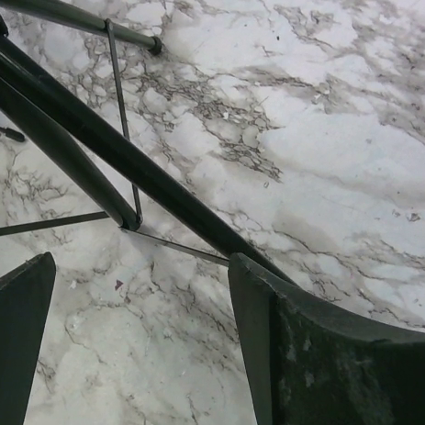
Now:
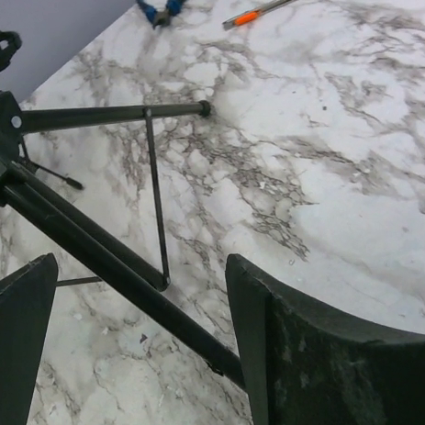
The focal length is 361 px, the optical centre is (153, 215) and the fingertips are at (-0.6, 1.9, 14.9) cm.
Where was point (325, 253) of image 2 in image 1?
[298, 172]
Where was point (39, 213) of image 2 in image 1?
[27, 74]
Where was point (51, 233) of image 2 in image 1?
[48, 105]
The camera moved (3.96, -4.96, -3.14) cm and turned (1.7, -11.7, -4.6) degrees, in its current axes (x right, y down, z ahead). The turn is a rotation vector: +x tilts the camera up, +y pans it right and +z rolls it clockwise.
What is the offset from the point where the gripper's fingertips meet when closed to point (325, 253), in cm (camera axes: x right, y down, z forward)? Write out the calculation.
Match in image 1: (298, 172)
Lens distortion: small
Without the rotation = (298, 172) rotated by (-1.7, 11.7, 4.6) degrees = (395, 195)
Disparity in x = 395 - 325 = 70 px
Pixels from centre = 395 - 153 = 242 px
Depth = (focal length * move right - pixels from centre * move ahead) / disparity = (361 * 3.96 - 242 * (-3.14)) / 70 = (1429.56 - (-759.88)) / 70 = 2189.44 / 70 = 31.3 cm
Right of the camera = (x - centre x) * depth / focal length = (325 - 153) * 31.3 / 361 = 14.9 cm
Down from the camera = (y - centre y) * depth / focal length = (253 - 215) * 31.3 / 361 = 3.3 cm
Offset = (right, down, depth) - fingertips = (14.9, 3.3, 31.3) - (-0.6, 1.9, 14.9) = (15.5, 1.4, 16.4) cm
If I closed now, would that point be between the fingertips? no
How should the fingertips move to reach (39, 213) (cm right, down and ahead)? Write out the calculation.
Match in image 1: (27, 74)
Lens distortion: small
Without the rotation = (27, 74) rotated by (-1.7, 11.7, 4.6) degrees = (116, 86)
Disparity in y = 86 - 213 = -127 px
Pixels from centre = 86 - 215 = -129 px
Depth = (focal length * move down - pixels from centre * move ahead) / disparity = (361 * (-4.96) - (-129) * (-3.14)) / (-127) = (-1790.56 - 405.06) / (-127) = -2195.62 / (-127) = 17.3 cm
Right of the camera = (x - centre x) * depth / focal length = (39 - 153) * 17.3 / 361 = -5.5 cm
Down from the camera = (y - centre y) * depth / focal length = (213 - 215) * 17.3 / 361 = -0.1 cm
Offset = (right, down, depth) - fingertips = (-5.5, -0.1, 17.3) - (-0.6, 1.9, 14.9) = (-4.9, -2.0, 2.4) cm
If I closed now, would that point be between the fingertips? no
